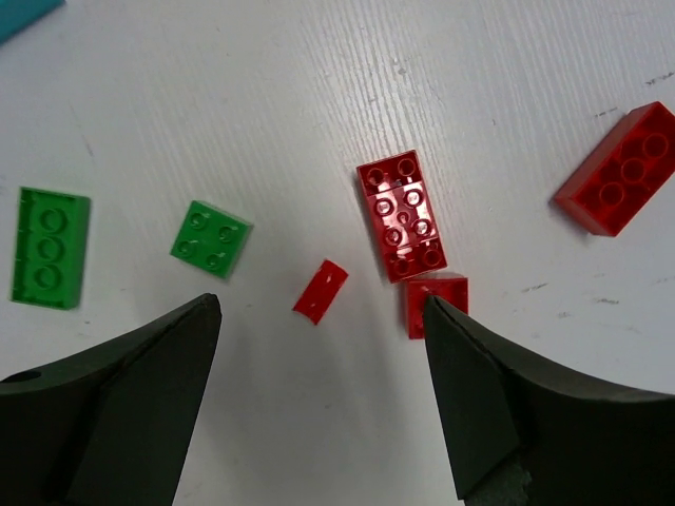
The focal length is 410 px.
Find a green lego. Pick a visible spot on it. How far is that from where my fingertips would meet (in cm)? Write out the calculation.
Where the fingertips would meet: at (320, 305), depth ≈ 14.9 cm
Green lego: at (53, 218), depth ≈ 22.5 cm
Ahead = object depth − fingertip depth = 22.5 − 14.9 = 7.6 cm
Right of the fingertips ≈ -15.0 cm
Down from the fingertips ≈ -3.9 cm
Total distance = √(ahead² + right² + down²) = √(7.6² + (-15.0)² + (-3.9)²) = 17.3 cm
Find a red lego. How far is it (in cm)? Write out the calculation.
Location: (631, 163)
Edge pixels: (599, 145), (654, 193)
Span in the image = √((654 − 599)² + (193 − 145)²) = 73 px
Physical span ≈ 3.7 cm
Depth = focal length × physical span ÷ span in the image = 410 × 3.7 ÷ 73 = 20.8 cm
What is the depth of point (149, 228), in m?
0.233
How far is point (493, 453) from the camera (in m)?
0.085
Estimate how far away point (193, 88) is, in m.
0.224
